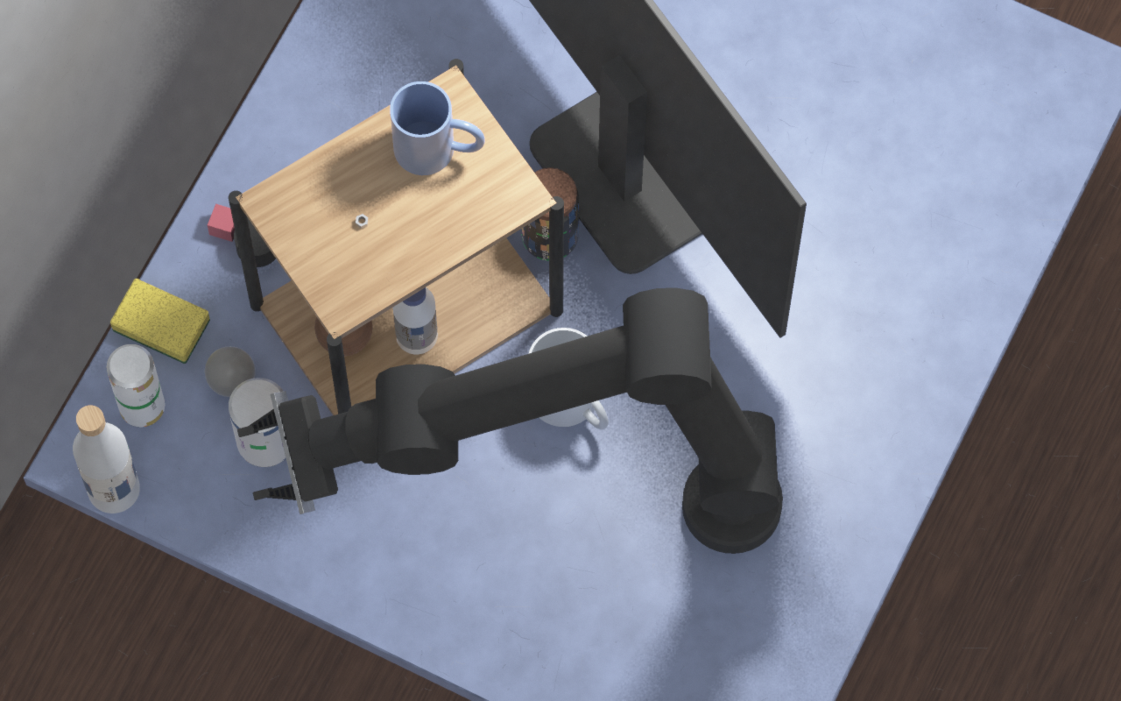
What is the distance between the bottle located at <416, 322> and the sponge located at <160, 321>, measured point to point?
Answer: around 0.31 metres
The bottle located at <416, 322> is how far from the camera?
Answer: around 4.15 metres
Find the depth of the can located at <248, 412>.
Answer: around 4.09 metres
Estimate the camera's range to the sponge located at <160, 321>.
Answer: around 4.23 metres
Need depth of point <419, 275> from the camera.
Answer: around 3.95 metres
